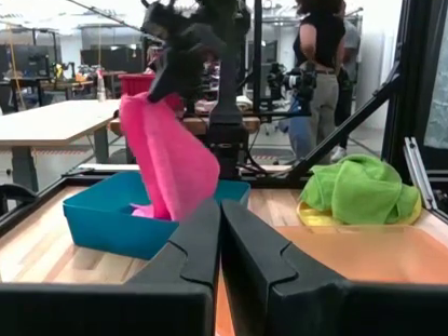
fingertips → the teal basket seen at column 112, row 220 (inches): 15.2
